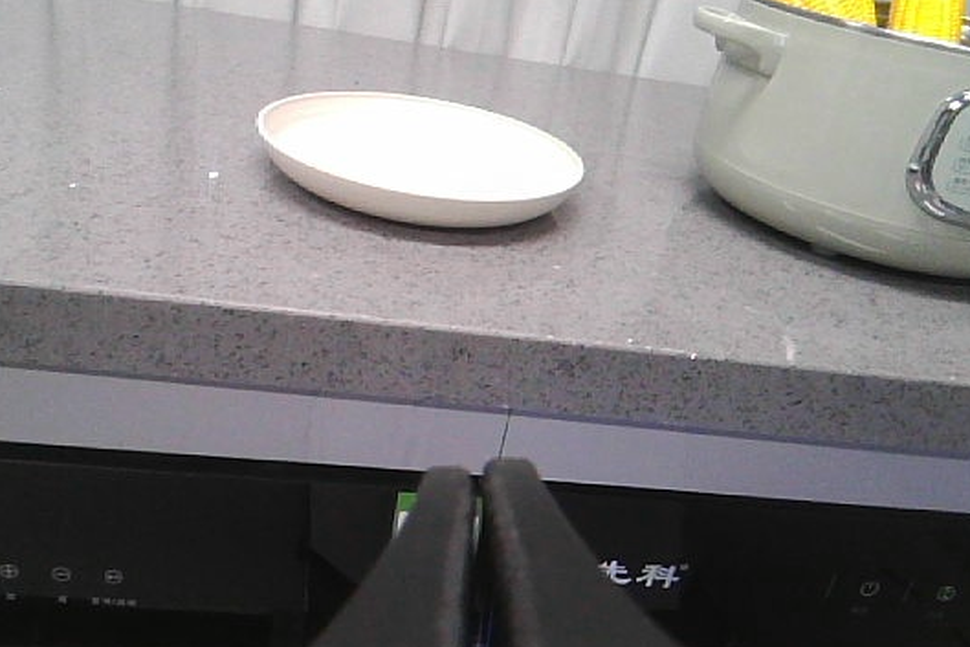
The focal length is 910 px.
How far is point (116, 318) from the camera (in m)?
0.381
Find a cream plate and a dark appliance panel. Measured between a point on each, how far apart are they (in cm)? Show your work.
Cream plate: at (420, 158), depth ≈ 57.9 cm
Dark appliance panel: at (109, 572), depth ≈ 45.0 cm
Difference in the image plane ≈ 26.7 cm
Depth difference = 57.9 - 45.0 = 12.9 cm
Distance = √(difference in the image plane² + depth difference²) = √(26.7² + 12.9²) = 29.7 cm
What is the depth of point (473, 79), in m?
0.848
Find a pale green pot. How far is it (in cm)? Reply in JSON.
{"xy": [860, 151], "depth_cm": 50.1}
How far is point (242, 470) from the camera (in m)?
0.432
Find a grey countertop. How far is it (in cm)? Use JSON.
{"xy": [127, 242], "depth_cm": 42.1}
